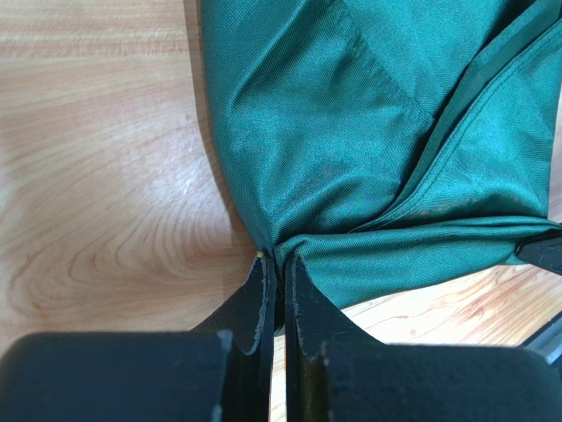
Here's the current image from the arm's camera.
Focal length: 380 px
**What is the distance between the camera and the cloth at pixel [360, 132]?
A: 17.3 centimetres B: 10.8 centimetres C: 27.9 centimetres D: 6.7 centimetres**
A: 17.3 centimetres

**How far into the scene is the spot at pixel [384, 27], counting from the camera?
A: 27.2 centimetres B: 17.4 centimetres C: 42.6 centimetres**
B: 17.4 centimetres

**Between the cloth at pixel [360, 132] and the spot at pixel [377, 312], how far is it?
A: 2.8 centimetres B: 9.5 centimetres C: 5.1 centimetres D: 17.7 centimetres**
B: 9.5 centimetres

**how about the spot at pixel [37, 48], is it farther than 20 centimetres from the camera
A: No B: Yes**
A: No

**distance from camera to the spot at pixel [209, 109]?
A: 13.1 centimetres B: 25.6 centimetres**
A: 13.1 centimetres

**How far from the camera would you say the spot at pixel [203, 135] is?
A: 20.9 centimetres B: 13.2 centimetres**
B: 13.2 centimetres

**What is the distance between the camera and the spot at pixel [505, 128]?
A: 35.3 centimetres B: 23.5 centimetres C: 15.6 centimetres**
B: 23.5 centimetres

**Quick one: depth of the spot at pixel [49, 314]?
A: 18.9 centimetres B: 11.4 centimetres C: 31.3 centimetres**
B: 11.4 centimetres

